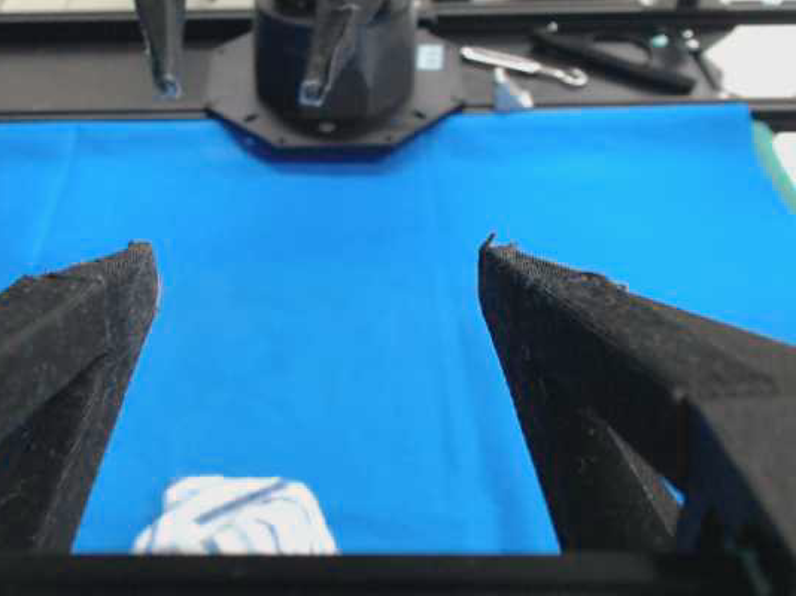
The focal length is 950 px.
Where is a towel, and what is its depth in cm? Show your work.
Position in the image: (237, 534)
Opposite edges: (157, 515), (325, 515)
Size in pixels = 325 − 157 = 168 px
Actual size ≈ 7.5 cm
Depth = focal length × actual size / size in pixels = 950 × 7.5 / 168 = 42.4 cm
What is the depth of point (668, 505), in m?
0.12
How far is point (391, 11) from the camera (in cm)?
68.3
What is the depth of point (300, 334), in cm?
55.9
